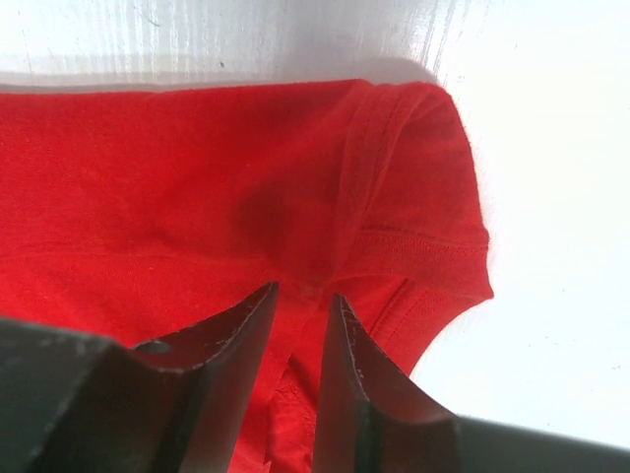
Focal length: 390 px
Q1. So how far away from us is the surface at (37,67) in this picture?
A1. The camera is 12.3 centimeters from the surface at (37,67).

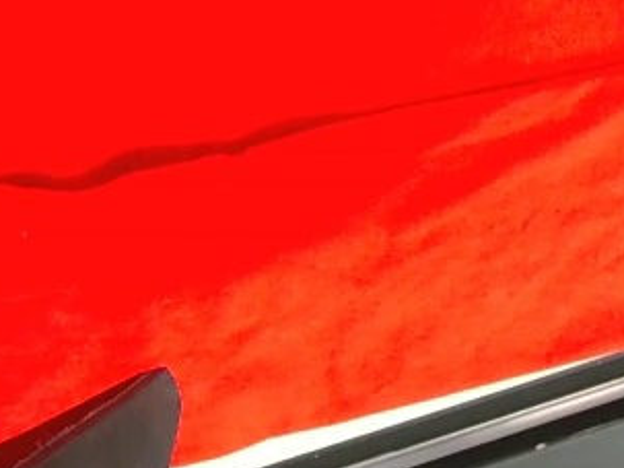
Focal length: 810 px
Q2. So how far away from us is the surface at (468,81) in this picture?
A2. The camera is 20.9 centimeters from the surface at (468,81).

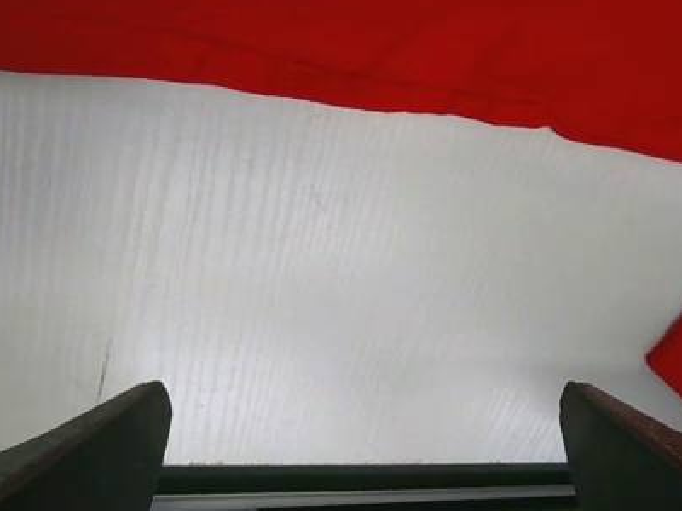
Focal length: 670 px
Q3. So how far away from us is the surface at (52,62) in this picture?
A3. The camera is 20.3 centimeters from the surface at (52,62).

